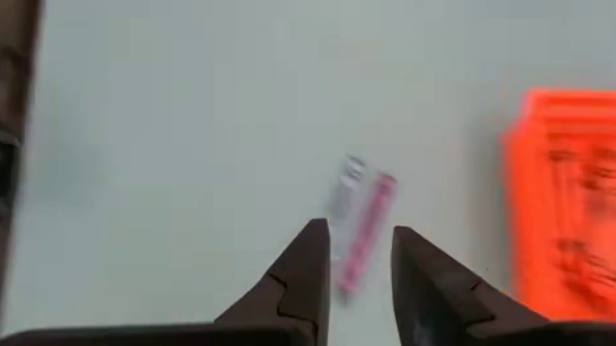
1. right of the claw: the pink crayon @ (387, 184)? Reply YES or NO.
YES
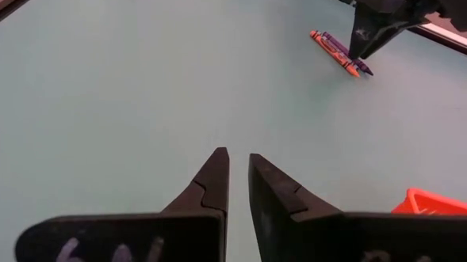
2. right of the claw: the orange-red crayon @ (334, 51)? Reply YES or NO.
YES
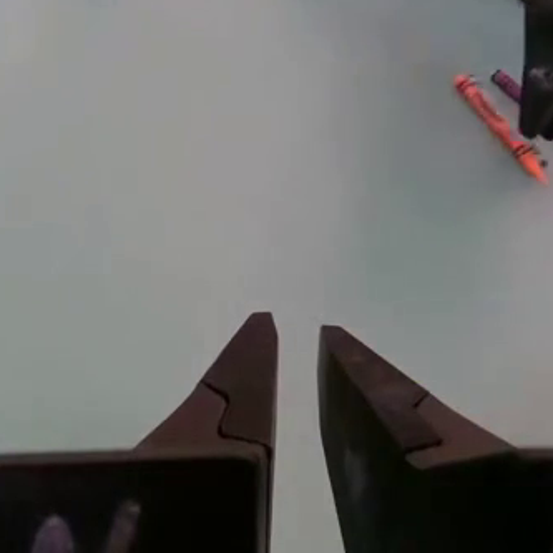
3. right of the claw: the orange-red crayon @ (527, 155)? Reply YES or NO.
YES
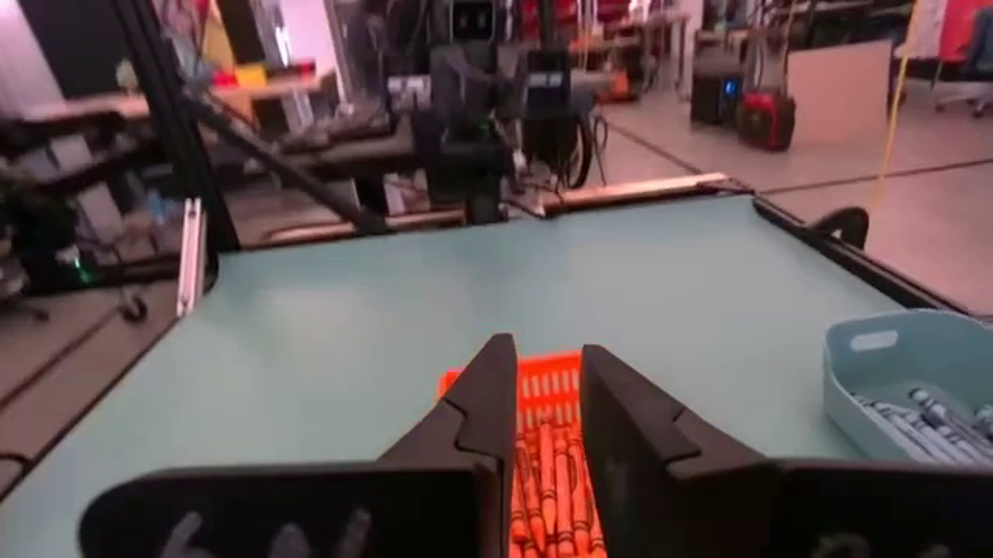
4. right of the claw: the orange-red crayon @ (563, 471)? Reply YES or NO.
YES
